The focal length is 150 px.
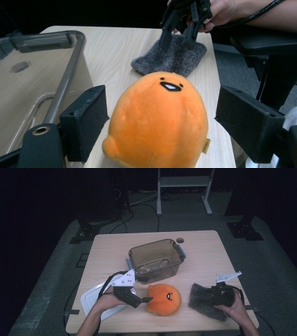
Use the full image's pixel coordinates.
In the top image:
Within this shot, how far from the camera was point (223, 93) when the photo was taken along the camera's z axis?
9.0cm

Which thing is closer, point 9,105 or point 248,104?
point 248,104

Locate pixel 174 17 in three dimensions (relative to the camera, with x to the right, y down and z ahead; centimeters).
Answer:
(5.2, -13.6, 30.9)

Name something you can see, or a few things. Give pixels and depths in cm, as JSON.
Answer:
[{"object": "orange plush toy", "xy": [159, 118], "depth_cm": 16.5}, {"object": "grey cloth", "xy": [172, 58], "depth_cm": 33.3}]

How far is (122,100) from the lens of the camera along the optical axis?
0.644 feet

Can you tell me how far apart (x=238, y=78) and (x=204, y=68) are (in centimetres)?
108.3

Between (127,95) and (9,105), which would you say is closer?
(127,95)

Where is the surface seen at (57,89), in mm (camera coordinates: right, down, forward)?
(-95, 6, 159)

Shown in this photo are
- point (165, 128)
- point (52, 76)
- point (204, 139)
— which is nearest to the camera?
point (165, 128)

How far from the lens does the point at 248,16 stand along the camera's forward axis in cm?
34.4

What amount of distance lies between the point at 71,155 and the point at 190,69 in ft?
1.030

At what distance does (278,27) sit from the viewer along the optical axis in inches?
13.62

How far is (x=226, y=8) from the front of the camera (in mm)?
321

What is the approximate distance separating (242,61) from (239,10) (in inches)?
49.56

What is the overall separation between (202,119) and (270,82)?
387 mm

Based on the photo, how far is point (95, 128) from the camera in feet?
0.265

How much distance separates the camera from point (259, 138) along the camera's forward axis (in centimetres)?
6.7

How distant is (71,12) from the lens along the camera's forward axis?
122.3 centimetres
